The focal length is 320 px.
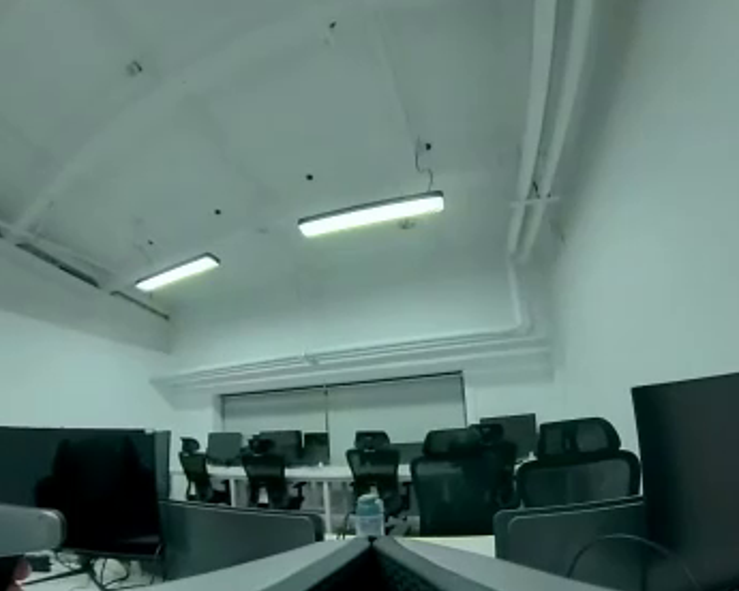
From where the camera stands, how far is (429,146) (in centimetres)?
268.9

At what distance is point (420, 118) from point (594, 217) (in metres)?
1.45

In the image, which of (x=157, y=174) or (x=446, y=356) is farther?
(x=446, y=356)

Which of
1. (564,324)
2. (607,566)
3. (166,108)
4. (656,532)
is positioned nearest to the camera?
(656,532)

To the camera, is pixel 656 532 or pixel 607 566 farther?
pixel 607 566

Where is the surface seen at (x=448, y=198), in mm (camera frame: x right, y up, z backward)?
(740, 941, -3081)

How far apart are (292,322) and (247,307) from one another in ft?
2.60

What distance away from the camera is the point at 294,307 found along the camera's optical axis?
159.88 inches

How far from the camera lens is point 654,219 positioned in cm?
133.6

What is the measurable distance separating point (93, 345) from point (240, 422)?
2.23 meters

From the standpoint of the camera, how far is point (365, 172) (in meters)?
2.94

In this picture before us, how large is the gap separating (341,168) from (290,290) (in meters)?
1.83

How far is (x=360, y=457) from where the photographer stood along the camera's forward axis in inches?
102.61

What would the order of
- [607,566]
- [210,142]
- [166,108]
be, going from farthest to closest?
[210,142], [166,108], [607,566]

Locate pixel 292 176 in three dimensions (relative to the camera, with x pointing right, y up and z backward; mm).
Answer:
(-688, 1096, -2938)

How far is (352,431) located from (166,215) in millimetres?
3220

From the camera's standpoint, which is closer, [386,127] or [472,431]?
[472,431]

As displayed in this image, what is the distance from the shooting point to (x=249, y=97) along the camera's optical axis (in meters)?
2.22

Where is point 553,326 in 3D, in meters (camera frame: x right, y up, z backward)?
(1.917, -0.251, -3.103)

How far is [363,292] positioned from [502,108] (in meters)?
2.34

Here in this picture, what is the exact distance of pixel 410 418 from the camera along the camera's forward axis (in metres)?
3.51

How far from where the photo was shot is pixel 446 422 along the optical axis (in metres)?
3.38

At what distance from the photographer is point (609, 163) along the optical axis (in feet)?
5.65
